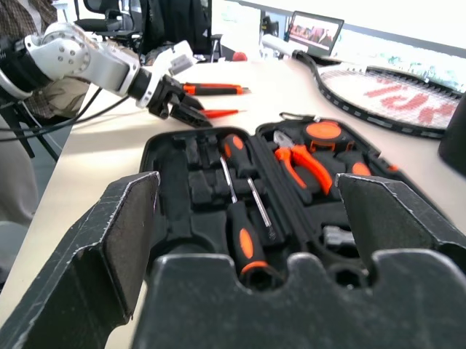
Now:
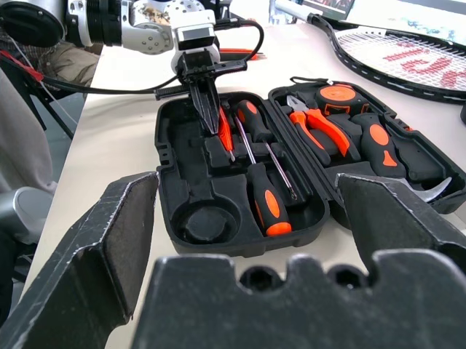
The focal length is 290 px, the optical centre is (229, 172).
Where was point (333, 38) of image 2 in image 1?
[316, 74]
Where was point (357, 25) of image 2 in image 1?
[340, 62]
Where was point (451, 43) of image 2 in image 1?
[426, 81]
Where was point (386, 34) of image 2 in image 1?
[367, 71]
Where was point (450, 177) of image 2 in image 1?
hidden
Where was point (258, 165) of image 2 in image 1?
[239, 202]
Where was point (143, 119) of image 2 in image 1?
[129, 152]
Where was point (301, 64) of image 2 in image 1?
[286, 99]
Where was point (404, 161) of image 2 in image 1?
hidden
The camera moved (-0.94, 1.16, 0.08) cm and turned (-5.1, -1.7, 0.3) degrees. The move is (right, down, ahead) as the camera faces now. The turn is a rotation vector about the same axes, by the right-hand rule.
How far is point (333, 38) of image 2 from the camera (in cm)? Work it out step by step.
In image 1: (316, 74)
Lens distortion: small
Corrected for the turn = (316, 74) rotated by (5.1, 1.7, -0.3) degrees = (328, 43)
Disparity in x = 328 - 333 = -5 px, too small to triangulate
Estimated depth ~ 60.3 cm
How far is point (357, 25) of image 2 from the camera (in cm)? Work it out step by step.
In image 1: (340, 62)
Lens distortion: small
Corrected for the turn = (340, 62) rotated by (5.1, 1.7, -0.3) degrees = (354, 29)
Disparity in y = 29 - 25 = 4 px, too small to triangulate
Estimated depth ~ 67.9 cm
